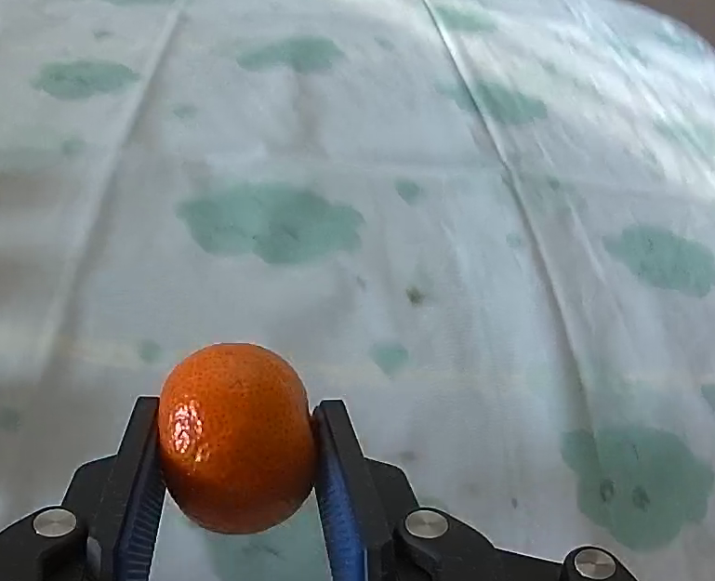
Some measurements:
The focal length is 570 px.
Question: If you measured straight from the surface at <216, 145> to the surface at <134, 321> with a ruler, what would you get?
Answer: Approximately 0.102 meters.

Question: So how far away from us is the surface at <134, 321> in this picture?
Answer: Approximately 0.179 meters.

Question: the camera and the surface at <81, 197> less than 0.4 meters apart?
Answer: Yes.

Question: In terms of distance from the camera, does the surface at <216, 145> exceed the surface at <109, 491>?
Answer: Yes.

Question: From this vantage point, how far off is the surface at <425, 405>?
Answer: Approximately 0.177 meters.

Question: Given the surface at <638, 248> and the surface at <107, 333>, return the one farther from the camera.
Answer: The surface at <638, 248>.

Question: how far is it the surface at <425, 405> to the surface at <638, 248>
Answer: Approximately 0.142 meters.

